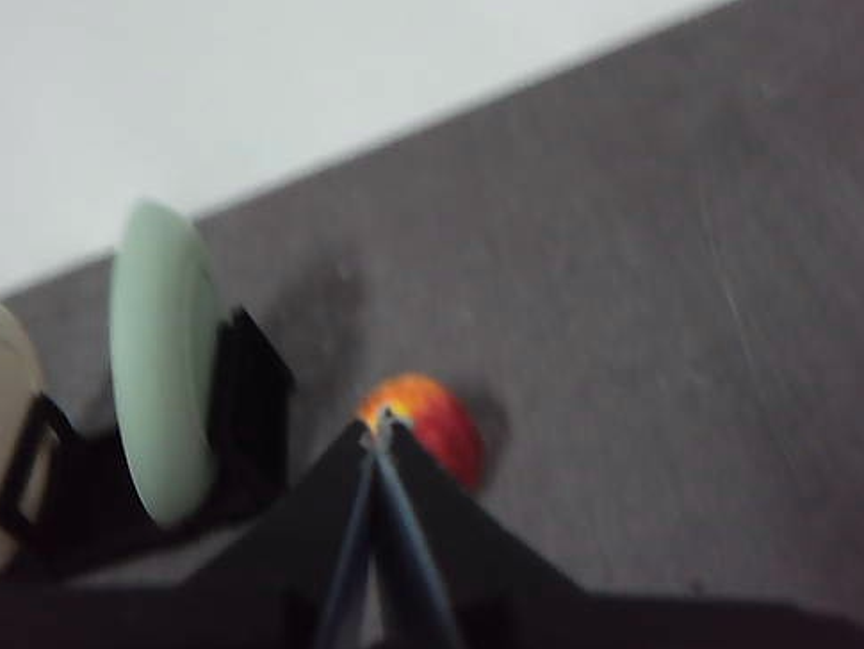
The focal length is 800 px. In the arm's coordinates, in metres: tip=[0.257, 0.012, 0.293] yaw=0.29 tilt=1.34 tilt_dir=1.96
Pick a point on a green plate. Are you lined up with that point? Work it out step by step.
Green plate: pixel (163, 293)
Where the gripper would land, going straight down: below the picture
Offset right in the picture ≈ -0.161 m
Offset up in the picture ≈ 0.238 m
Picture right, in the arm's axes = (cos(yaw), sin(yaw)) = (cos(0.29), sin(0.29)) = (0.958, 0.286)
Picture up, in the arm's axes = (-sin(yaw), cos(yaw)) = (-0.286, 0.958)
Move = offset right × picture right + offset up × picture up = -0.161 × (0.958, 0.286) + 0.238 × (-0.286, 0.958) = (-0.222, 0.182) m
New position = tip + move = (0.257, 0.012) + (-0.222, 0.182) = (0.035, 0.194) m
Distance to move = √((-0.222)² + 0.182²) = 0.287 m
Lined up (within 0.02 m)? 0.287 ≥ 0.02, so no
